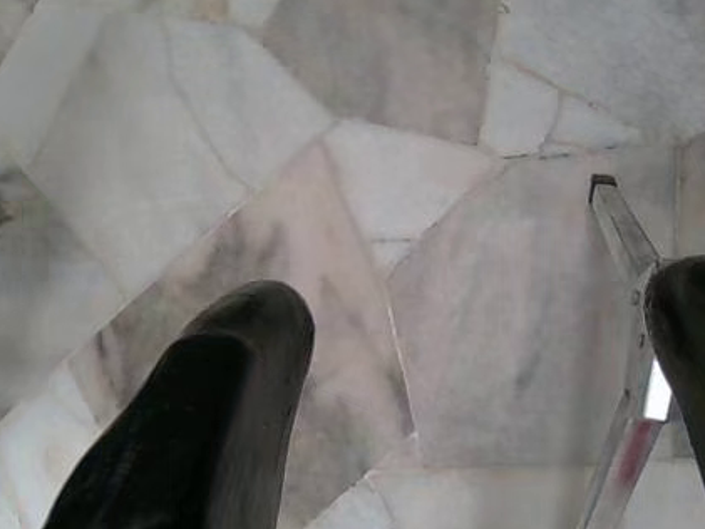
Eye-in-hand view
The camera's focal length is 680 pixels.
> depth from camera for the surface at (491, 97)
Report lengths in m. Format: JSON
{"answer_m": 0.702}
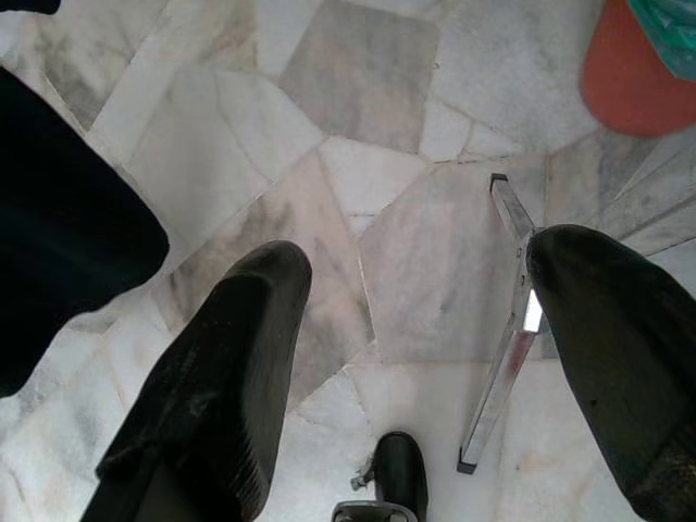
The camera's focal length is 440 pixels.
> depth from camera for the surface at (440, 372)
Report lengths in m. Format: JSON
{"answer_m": 0.630}
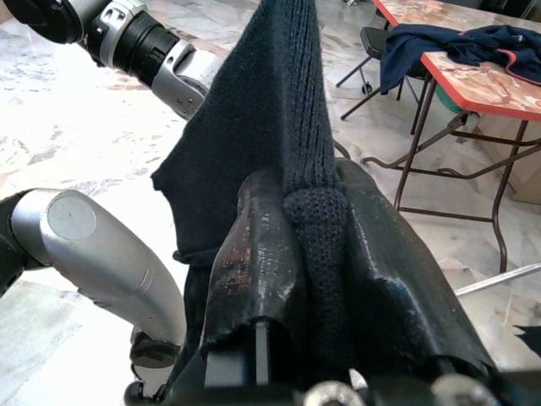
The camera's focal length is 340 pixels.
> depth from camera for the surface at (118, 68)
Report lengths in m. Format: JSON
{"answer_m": 0.305}
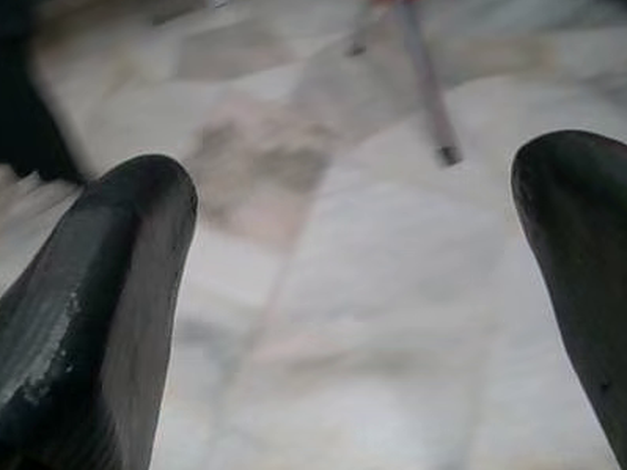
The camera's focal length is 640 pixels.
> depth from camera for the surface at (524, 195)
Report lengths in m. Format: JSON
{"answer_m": 0.104}
